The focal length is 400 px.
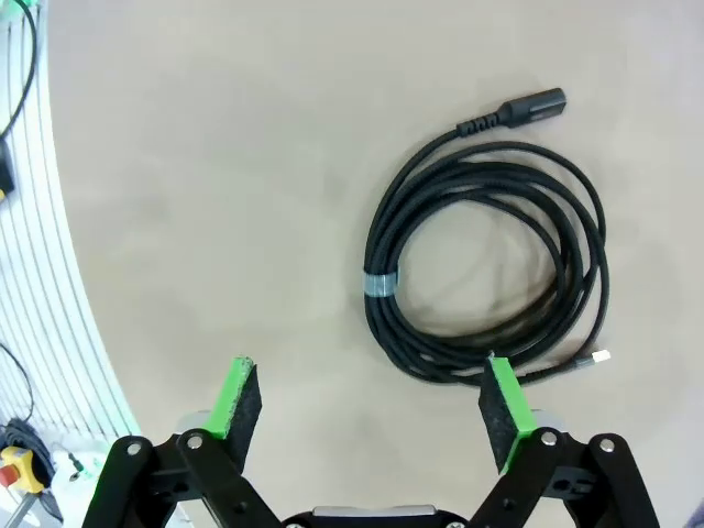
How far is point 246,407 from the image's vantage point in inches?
4.73

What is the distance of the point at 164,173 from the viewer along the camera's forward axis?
196 millimetres

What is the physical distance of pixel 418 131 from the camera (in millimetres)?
183

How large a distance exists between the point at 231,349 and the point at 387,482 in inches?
6.02

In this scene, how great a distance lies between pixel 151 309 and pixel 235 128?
0.125 meters

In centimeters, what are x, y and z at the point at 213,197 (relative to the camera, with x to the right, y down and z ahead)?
(-7.5, -4.1, 20.0)

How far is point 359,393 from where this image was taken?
0.239 meters

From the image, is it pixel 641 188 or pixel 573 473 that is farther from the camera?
pixel 641 188

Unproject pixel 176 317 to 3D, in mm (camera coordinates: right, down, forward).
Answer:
(-110, 27, 227)

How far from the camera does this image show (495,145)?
17.6 centimetres

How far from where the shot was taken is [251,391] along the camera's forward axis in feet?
0.412

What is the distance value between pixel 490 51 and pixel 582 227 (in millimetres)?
106

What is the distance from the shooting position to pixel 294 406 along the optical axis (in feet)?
0.806

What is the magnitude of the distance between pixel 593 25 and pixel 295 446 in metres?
0.322

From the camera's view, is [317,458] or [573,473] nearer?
[573,473]

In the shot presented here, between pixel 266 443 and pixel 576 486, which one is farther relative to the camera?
pixel 266 443

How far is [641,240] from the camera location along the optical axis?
0.193 meters
